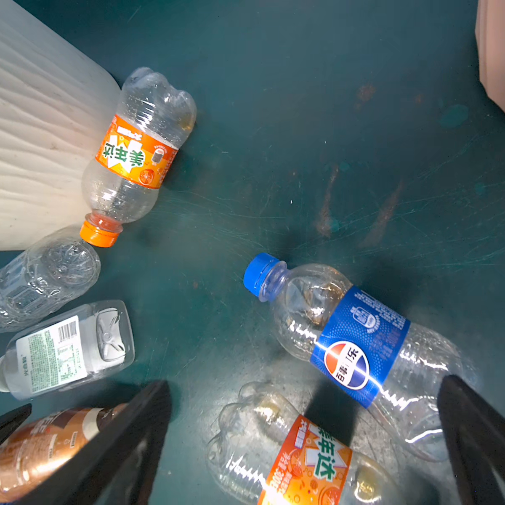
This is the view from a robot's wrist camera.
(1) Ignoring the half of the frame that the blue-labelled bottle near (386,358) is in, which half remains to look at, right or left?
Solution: Left.
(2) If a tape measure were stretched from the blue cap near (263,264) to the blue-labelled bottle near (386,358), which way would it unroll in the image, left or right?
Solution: Right.
